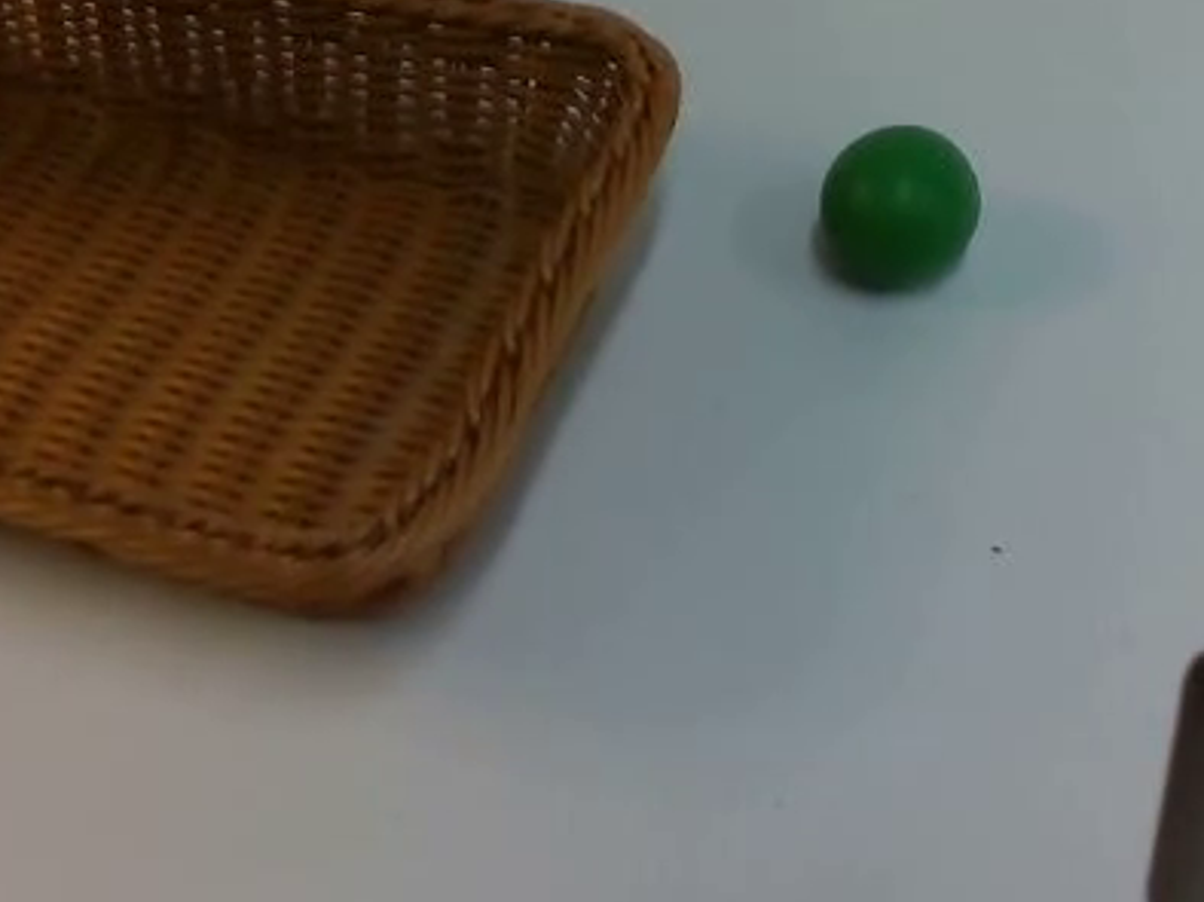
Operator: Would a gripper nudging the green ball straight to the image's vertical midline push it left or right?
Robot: Left
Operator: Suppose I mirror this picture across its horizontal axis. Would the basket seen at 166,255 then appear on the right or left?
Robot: Left
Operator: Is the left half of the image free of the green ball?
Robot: Yes
